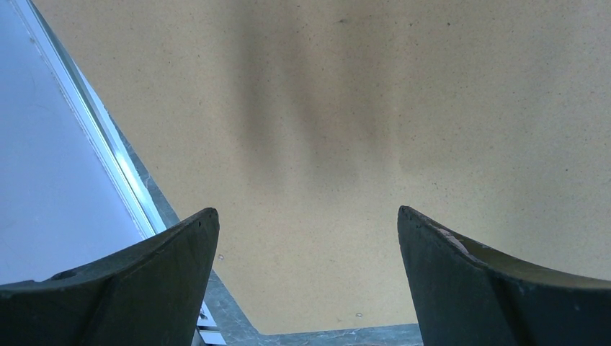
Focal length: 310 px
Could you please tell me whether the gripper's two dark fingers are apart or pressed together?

The two dark fingers are apart, with a wide gap between them.

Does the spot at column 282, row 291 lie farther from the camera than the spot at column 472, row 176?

yep

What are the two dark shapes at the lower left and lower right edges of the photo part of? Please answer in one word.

Gripper

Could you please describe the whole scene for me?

A flat tan surface with fine speckles fills most of the view, with soft shadows across its upper part and a grey surface showing past its edges. A pale bluish-white panel with a shiny edge runs along the left side. Two dark gripper fingers reach in from the lower left and lower right, with nothing held between them.

